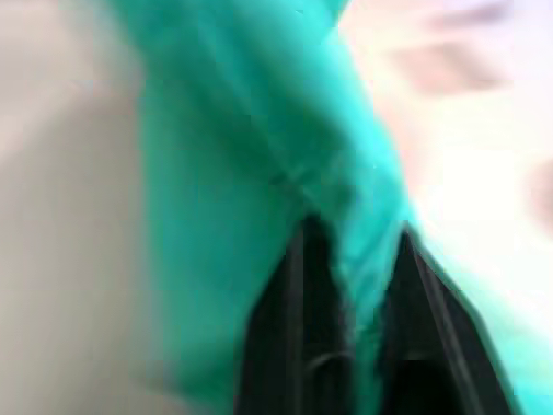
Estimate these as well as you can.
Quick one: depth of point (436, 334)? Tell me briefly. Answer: Roughly 6.1 cm from the viewpoint.
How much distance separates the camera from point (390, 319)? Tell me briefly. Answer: About 6.3 cm from the camera.
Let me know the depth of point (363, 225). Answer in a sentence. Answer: I'd say 7.0 cm.
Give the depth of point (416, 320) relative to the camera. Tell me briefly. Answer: 6.2 cm from the camera.
